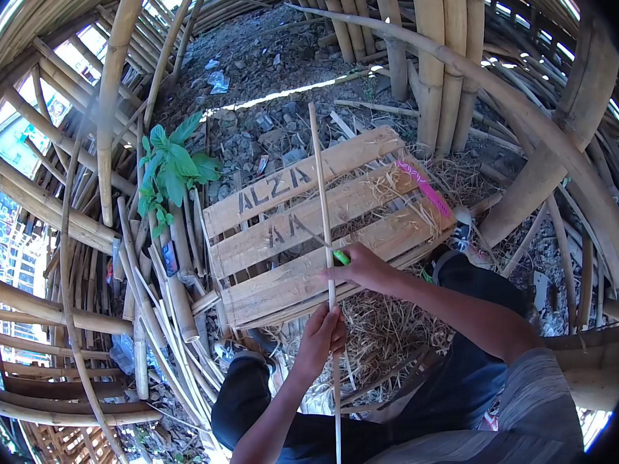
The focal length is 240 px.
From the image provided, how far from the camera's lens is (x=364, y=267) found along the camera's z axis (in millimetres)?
348

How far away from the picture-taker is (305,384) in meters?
0.319

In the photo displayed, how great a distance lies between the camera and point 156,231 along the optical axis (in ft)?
3.322

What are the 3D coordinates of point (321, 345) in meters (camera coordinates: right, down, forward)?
(0.019, 0.172, 0.330)

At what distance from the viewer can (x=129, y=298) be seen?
2.956ft

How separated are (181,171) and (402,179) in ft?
2.842

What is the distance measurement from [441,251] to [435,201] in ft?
0.838

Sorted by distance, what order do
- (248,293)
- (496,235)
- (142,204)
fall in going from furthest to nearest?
(142,204), (496,235), (248,293)

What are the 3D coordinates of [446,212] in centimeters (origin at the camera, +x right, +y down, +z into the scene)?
(32.5, -4.4, 49.3)

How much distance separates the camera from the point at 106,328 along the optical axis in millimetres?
825

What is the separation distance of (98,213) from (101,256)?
0.290 meters

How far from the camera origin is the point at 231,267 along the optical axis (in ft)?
1.842

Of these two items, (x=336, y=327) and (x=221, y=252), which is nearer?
(x=336, y=327)

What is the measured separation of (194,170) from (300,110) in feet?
2.396

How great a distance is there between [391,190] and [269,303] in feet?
1.260

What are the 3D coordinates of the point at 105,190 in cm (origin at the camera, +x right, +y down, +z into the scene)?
(-90.0, -18.0, 75.1)

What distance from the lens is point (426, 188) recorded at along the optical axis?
0.522 meters

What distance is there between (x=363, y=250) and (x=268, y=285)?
0.258 meters

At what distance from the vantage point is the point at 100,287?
3.663 ft

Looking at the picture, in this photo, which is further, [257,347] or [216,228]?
[257,347]

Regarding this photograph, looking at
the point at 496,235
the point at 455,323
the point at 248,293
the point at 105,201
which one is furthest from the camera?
the point at 105,201

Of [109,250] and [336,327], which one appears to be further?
[109,250]

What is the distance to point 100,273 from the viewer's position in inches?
43.52
